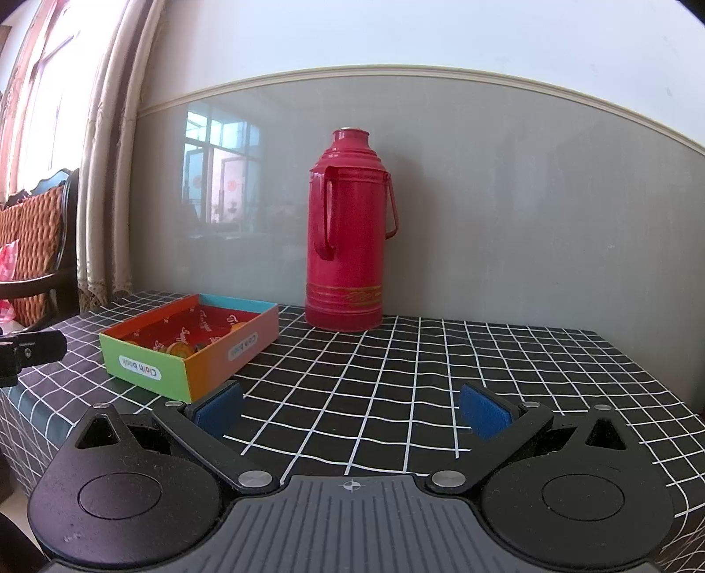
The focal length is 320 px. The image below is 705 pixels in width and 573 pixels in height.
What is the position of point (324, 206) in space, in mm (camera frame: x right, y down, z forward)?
(-38, -151, 498)

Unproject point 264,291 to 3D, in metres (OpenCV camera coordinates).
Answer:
(-0.198, -0.029, 0.755)

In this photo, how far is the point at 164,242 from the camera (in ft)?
2.606

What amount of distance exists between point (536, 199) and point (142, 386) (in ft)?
2.484

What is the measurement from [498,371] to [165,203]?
87.2 centimetres

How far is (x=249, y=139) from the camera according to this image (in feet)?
2.255

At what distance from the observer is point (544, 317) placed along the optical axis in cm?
62.8

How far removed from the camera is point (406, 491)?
2.10 inches

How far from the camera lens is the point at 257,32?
0.629 metres

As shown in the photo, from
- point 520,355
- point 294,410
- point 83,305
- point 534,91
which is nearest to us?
point 294,410

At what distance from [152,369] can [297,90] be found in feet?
2.162

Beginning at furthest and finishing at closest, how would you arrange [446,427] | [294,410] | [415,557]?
1. [294,410]
2. [446,427]
3. [415,557]

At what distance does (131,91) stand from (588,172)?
117.7cm

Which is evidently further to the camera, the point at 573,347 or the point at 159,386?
the point at 573,347

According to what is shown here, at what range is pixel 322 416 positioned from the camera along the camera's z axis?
1.057ft

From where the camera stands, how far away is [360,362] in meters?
0.455

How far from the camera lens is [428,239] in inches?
25.74

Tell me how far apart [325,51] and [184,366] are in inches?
29.14

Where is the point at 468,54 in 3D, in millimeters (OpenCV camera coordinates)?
(269, -562, 550)

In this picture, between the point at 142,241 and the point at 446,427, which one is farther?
the point at 142,241

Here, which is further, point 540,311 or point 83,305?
point 83,305

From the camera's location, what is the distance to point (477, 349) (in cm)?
50.9

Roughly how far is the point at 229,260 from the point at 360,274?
37.3 centimetres
